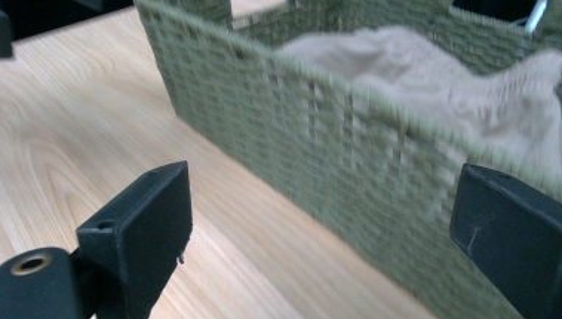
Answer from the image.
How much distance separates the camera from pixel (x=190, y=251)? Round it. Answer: Close to 22 cm.
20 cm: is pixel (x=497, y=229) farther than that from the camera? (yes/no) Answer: no
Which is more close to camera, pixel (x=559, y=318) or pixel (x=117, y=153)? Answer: That's pixel (x=559, y=318).
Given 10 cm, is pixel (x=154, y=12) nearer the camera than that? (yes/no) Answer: no
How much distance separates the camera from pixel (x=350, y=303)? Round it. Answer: Maybe 19 cm.
